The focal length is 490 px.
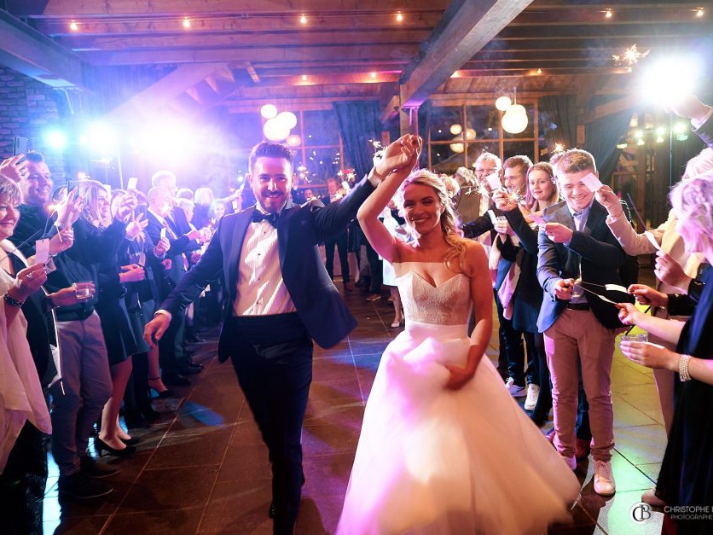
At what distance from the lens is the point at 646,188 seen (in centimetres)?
1143

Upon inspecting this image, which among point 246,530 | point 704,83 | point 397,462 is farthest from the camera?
point 704,83

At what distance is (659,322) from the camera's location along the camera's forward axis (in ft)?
5.97

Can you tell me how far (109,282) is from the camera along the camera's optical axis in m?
3.37

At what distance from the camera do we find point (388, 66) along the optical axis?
26.1ft

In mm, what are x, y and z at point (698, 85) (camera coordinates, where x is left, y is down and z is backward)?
(-6005, -3185, -8344)

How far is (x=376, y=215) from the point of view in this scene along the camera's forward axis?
2.11 metres

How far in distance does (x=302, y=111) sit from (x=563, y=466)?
11.2 meters

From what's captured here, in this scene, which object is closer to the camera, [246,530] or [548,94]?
[246,530]

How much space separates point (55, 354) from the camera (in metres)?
2.49

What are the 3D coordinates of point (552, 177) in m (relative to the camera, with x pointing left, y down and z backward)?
(-1.34, -0.61, -3.28)

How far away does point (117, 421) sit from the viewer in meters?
3.45

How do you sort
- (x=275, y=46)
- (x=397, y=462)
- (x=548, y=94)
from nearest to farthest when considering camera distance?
(x=397, y=462) → (x=275, y=46) → (x=548, y=94)

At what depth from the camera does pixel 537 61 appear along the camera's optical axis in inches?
328

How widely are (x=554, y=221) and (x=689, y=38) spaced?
6.25 m

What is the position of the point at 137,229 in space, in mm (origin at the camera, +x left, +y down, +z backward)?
(1735, -305, -3918)

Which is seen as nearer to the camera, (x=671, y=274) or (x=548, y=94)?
(x=671, y=274)

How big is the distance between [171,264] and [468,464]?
393 centimetres

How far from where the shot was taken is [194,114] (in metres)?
10.8

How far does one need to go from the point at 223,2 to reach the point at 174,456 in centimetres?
473

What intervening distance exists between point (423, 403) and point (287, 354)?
76 centimetres

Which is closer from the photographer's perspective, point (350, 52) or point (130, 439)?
point (130, 439)

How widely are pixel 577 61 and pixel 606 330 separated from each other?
24.9ft
